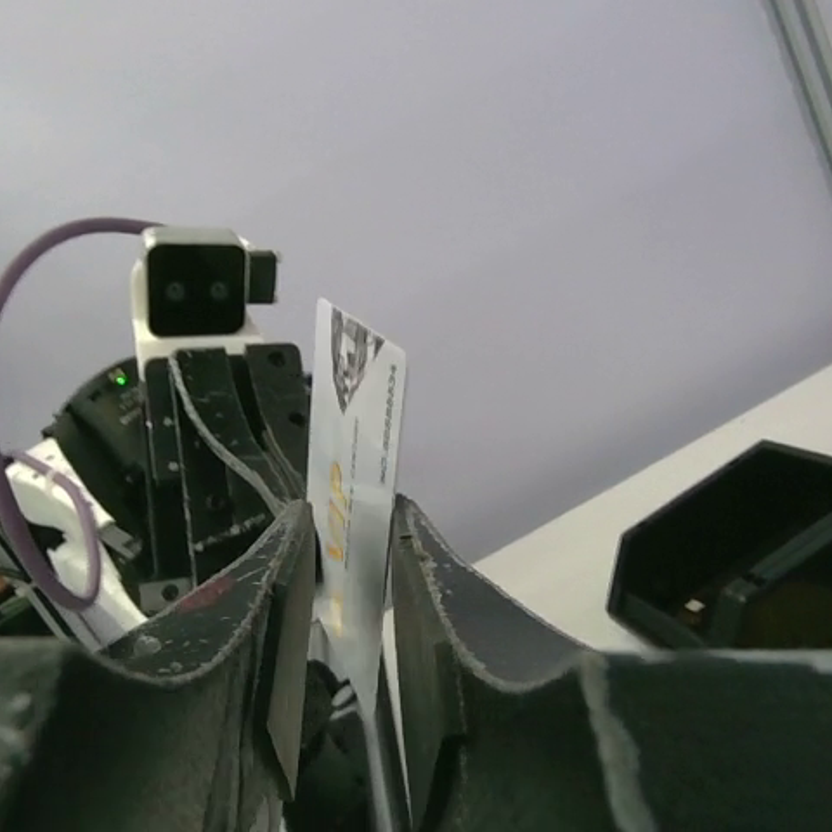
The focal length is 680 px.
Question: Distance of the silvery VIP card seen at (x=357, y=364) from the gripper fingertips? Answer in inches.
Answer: about 1.3 inches

